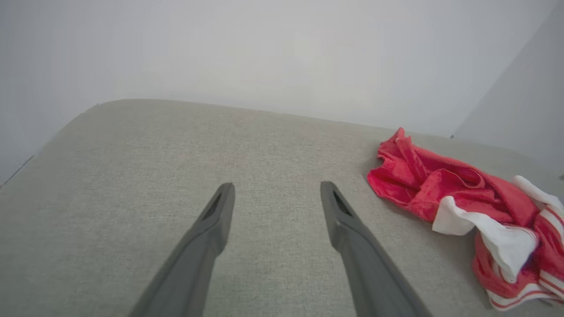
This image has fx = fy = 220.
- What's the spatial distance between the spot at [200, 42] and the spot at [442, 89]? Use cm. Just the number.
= 66.7
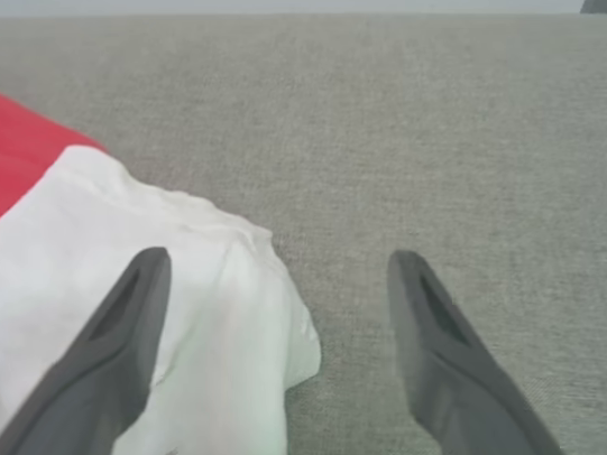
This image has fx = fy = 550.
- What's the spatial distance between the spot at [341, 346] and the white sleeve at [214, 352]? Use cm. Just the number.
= 5.8
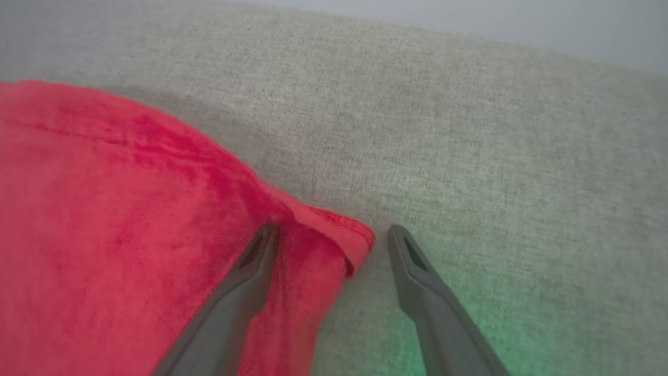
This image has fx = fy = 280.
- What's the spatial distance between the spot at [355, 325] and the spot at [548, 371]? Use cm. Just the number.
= 6.8
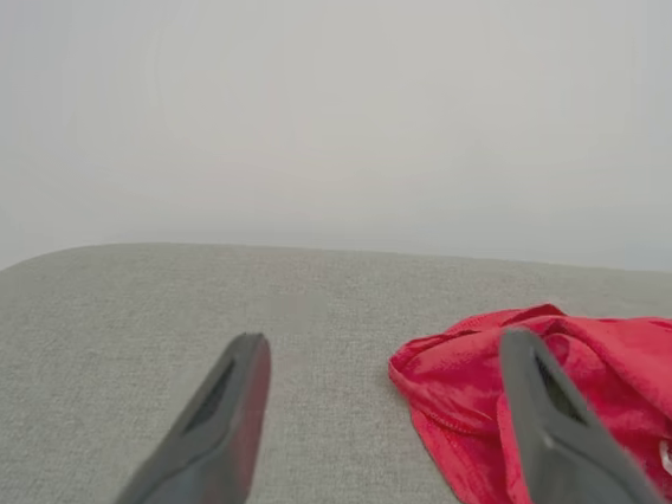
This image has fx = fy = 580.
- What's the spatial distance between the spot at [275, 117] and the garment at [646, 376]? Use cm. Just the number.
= 41.2
